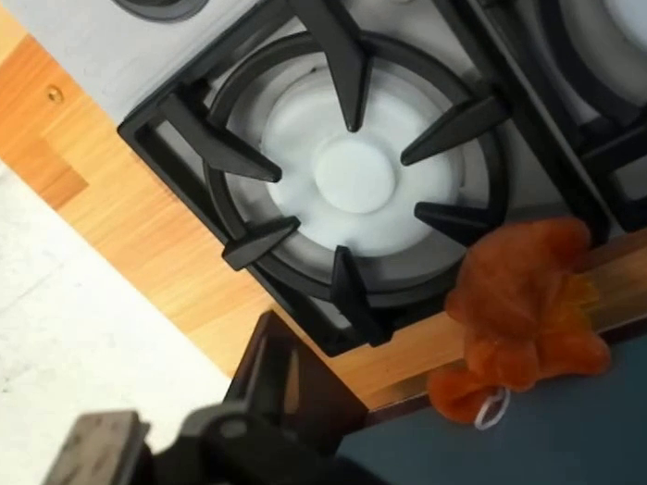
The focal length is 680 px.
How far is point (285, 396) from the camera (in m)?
0.13
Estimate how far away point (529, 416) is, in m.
0.23
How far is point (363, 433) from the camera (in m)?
0.29
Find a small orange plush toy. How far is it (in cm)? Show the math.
Position in the image: (518, 296)
Edge pixels: (494, 231), (522, 390)
Apparent size = sqrt((522 - 494)^2 + (390 - 231)^2) = 161 px
Real size ≈ 5.3 cm
Distance = focal length * real size / apparent size = 680 * 5.3 / 161 = 22.4 cm
